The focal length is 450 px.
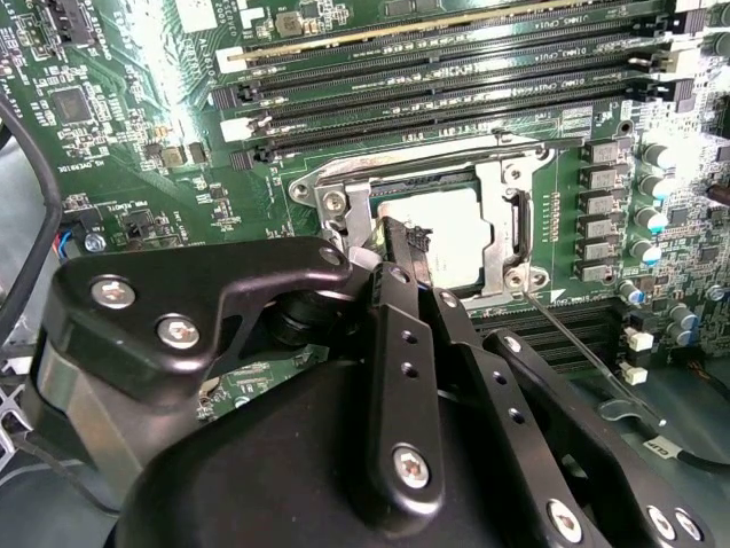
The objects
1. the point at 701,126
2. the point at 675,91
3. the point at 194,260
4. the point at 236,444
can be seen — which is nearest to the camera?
the point at 236,444

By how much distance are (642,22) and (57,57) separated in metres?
0.199

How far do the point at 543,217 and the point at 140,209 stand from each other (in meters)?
0.163

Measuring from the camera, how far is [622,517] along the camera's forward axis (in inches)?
3.10

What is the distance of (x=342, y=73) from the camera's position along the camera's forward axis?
157 mm

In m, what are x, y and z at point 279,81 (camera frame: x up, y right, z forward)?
(0.067, -0.030, 0.157)

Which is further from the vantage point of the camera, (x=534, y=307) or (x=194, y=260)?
(x=534, y=307)

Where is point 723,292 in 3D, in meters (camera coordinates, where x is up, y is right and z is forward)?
(-0.009, 0.163, 0.204)

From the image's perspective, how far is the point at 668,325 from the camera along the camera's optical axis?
21.4cm

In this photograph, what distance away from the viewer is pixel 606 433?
0.096m

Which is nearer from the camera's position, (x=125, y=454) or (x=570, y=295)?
(x=125, y=454)

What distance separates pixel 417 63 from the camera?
6.14 inches

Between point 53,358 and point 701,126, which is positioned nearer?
point 53,358

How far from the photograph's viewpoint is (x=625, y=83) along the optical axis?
161 mm

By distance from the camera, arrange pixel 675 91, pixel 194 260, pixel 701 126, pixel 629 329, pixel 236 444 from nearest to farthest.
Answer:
1. pixel 236 444
2. pixel 194 260
3. pixel 675 91
4. pixel 701 126
5. pixel 629 329

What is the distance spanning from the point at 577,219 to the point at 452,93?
2.96 inches

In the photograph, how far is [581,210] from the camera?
0.184m

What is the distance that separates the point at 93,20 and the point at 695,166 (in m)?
0.228

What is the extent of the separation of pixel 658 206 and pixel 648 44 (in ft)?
0.211

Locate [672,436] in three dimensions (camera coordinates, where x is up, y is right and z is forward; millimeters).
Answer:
(-71, 134, 196)

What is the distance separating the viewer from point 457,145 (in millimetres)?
169

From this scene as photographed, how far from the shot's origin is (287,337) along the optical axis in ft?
0.367

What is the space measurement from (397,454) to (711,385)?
21.8 cm
